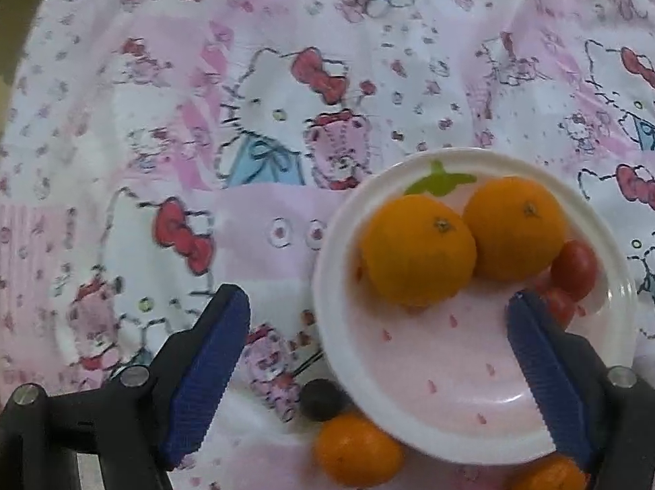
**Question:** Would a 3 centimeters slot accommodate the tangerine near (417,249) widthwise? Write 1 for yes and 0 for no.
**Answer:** 0

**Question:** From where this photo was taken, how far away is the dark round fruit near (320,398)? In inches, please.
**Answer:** approx. 7.3 inches

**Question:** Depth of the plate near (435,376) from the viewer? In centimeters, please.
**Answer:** approx. 21.0 centimeters

